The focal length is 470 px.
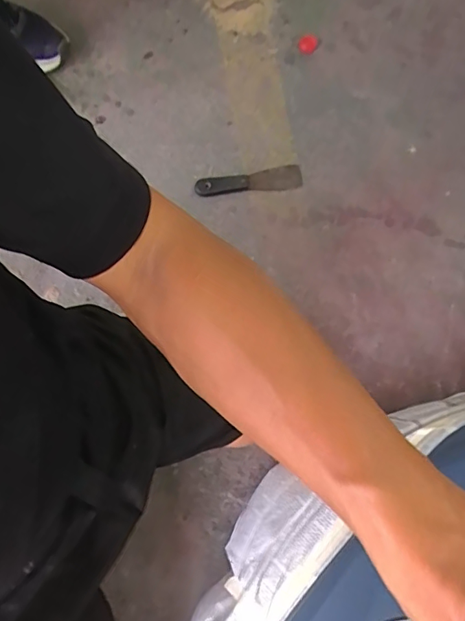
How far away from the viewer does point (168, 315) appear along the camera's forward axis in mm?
273

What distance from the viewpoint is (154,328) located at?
0.28 metres

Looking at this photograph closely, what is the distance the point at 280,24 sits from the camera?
1066 millimetres

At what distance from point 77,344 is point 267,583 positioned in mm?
359

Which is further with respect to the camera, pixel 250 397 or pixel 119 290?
pixel 119 290

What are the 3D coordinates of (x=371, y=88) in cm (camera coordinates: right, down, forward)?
(29.2, -46.6, 99.2)

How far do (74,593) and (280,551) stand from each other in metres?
0.24

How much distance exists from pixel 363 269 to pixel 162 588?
0.62 meters

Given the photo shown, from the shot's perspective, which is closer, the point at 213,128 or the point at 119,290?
the point at 119,290

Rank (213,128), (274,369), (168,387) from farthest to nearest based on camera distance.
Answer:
1. (213,128)
2. (168,387)
3. (274,369)

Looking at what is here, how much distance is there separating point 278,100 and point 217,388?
2.773 ft

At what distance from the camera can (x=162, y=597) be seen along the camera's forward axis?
27.90 inches

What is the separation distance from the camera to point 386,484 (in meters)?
0.22

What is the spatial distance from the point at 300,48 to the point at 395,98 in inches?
9.16

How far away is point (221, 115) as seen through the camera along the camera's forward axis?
971 millimetres

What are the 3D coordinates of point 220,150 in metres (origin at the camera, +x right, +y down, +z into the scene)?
(-0.024, -0.319, 0.937)

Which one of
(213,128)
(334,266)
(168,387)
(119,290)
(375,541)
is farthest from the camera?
(213,128)

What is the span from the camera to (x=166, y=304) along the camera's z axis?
27.2cm

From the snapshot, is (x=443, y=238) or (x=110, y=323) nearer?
(x=110, y=323)

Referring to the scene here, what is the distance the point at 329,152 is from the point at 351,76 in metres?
0.25

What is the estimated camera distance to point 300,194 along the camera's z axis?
0.90 metres

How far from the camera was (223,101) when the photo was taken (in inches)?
38.73

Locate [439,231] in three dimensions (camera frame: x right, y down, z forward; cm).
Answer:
(38.4, -14.7, 87.6)
